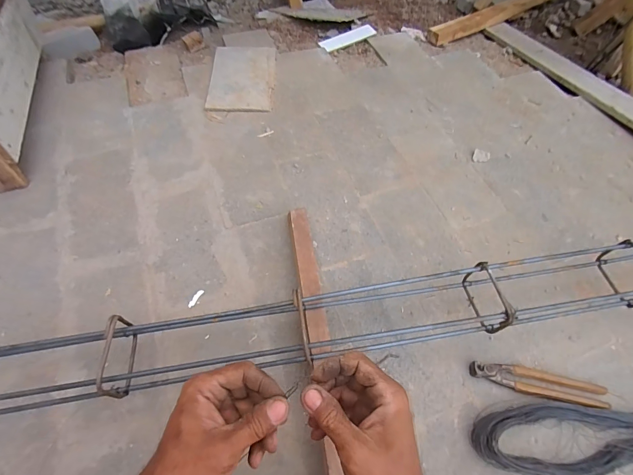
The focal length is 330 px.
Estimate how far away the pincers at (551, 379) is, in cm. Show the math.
Edges: (469, 372), (608, 403)
Physical size ≈ 23.6 cm
Apparent size = √((608 - 469)² + (403 - 372)²) = 142 px
Depth = focal length · physical size / apparent size = 330 · 23.6 / 142 = 54.8 cm
